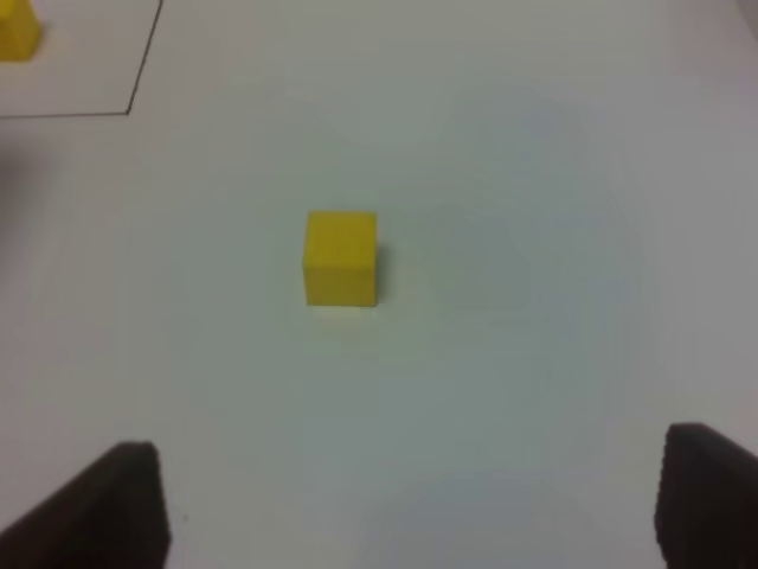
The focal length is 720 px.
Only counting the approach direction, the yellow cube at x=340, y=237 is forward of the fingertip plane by 277 mm.
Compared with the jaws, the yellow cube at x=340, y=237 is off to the left.
